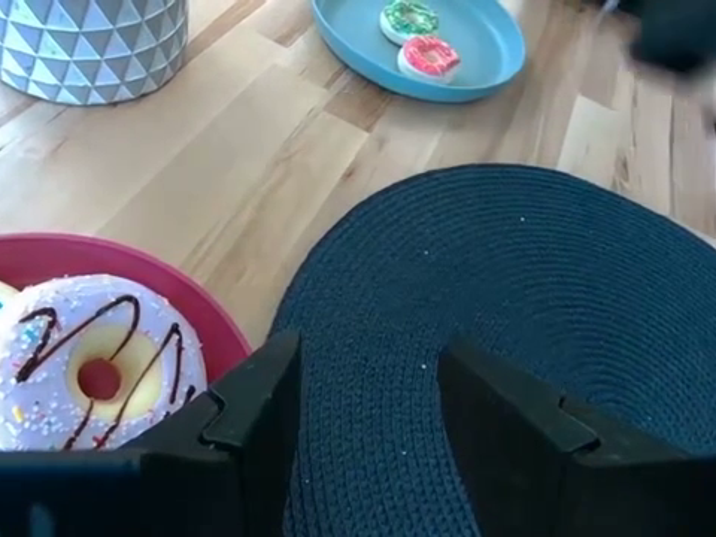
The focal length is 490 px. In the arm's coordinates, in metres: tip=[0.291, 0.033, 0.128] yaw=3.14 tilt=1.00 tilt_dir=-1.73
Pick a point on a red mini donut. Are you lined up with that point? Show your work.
Red mini donut: at (428, 58)
Spot straight below the gripper: (292, 485)
Error right in the image: about 0.086 m
Error up in the image: about 0.306 m
Image right, in the arm's axes = (cos(yaw), sin(yaw)) = (cos(3.14), sin(3.14)) = (-1.000, 0.002)
Image up, in the arm's axes = (-sin(yaw), cos(yaw)) = (-0.002, -1.000)
Move = error right * image right + error up * image up = 0.086 * (-1.000, 0.002) + 0.306 * (-0.002, -1.000) = (-0.087, -0.306) m
New position = tip + move = (0.291, 0.033) + (-0.087, -0.306) = (0.204, -0.273) m
Length of the move = sqrt((-0.087)^2 + (-0.306)^2) = 0.318 m
Lined up (within 0.02 m)? 0.318 >= 0.02, so no
